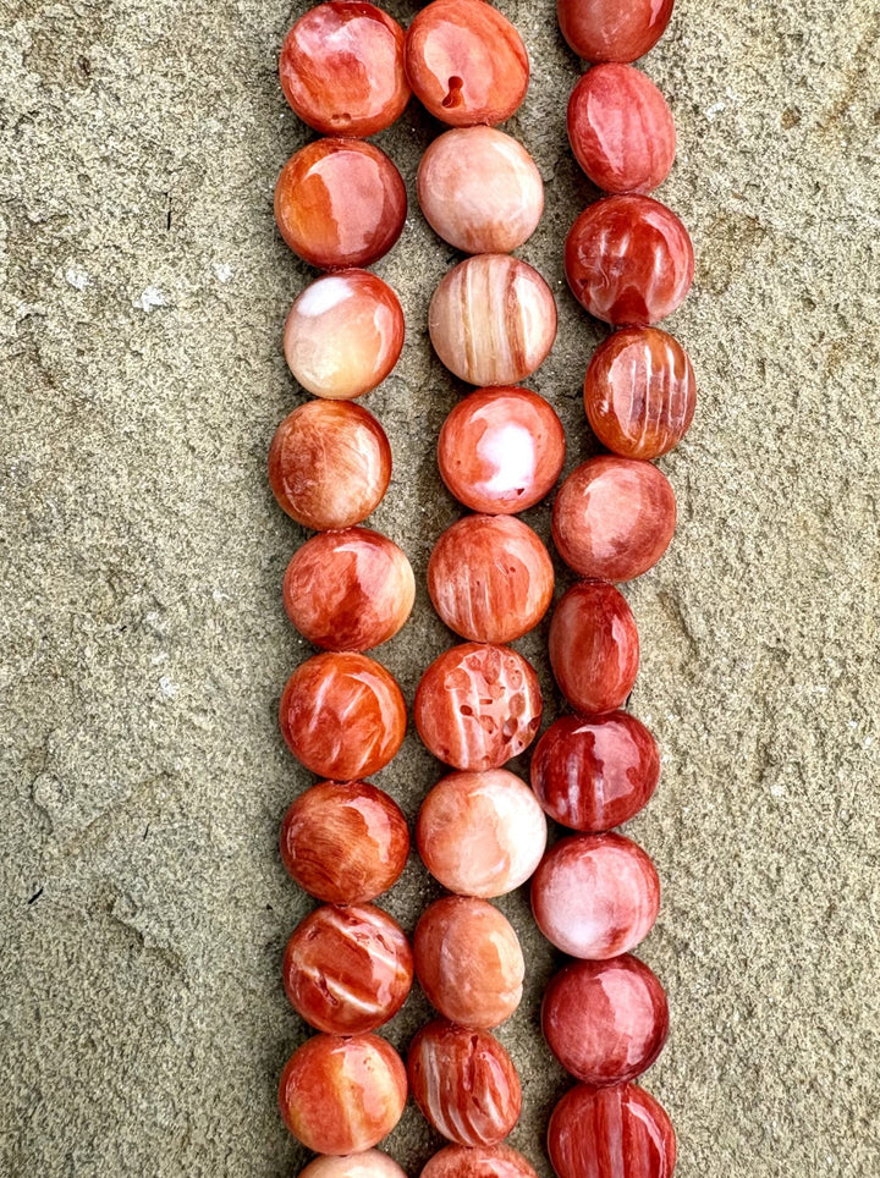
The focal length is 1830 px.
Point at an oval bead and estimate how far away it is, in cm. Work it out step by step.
Position in the image: (595, 896)
Opposite edges: (534, 915), (656, 876)
Size in pixels = sqrt((656 - 534)^2 + (915 - 876)^2) = 128 px
Physical size ≈ 1.2 cm
Distance = focal length * physical size / size in pixels = 1830 * 1.2 / 128 = 17.2 cm
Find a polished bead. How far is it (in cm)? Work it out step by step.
Position in the image: (348, 589)
Opposite edges: (284, 598), (414, 581)
Size in pixels = sqrt((414 - 284)^2 + (598 - 581)^2) = 131 px
Physical size ≈ 1.2 cm
Distance = focal length * physical size / size in pixels = 1830 * 1.2 / 131 = 16.8 cm
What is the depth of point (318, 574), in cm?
16.5
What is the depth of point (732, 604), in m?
0.178
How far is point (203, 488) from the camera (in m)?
0.170
